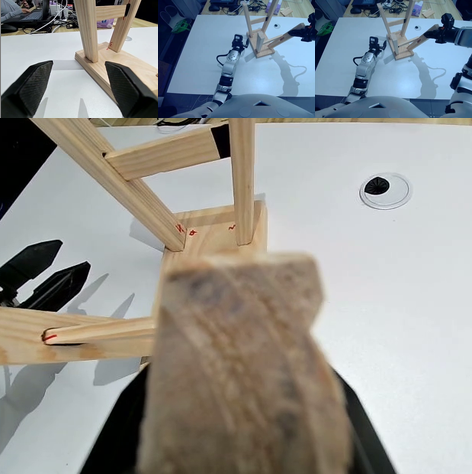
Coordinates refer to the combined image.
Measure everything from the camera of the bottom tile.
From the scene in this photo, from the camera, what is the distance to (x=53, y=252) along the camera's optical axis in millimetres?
274

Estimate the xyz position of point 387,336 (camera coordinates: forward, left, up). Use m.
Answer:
(0.227, -0.150, -0.040)

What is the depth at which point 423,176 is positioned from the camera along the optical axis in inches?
11.11

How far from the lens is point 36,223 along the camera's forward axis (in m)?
0.461

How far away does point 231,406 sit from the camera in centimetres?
5.9

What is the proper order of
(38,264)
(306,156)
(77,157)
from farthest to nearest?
(306,156)
(38,264)
(77,157)

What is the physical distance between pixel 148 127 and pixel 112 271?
12.64 inches

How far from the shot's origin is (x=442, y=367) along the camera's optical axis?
205mm

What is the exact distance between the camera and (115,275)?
1.160ft

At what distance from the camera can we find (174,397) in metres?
0.062

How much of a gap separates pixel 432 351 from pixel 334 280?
0.113 meters

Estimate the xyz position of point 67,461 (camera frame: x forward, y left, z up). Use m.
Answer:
(0.261, 0.198, -0.194)

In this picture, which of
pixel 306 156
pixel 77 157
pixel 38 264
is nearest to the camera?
pixel 77 157

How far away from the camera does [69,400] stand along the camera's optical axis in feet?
0.958

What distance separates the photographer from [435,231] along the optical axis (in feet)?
0.831

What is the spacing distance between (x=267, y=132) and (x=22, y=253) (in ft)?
1.243

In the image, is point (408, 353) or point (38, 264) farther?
point (38, 264)

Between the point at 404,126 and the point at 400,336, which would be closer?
the point at 400,336

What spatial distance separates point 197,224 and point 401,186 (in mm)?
260

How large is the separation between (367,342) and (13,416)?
1.507 ft

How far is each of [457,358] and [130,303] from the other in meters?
0.374

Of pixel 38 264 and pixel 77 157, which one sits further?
pixel 38 264

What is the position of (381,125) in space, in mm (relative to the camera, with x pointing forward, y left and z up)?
(329, -202, 236)
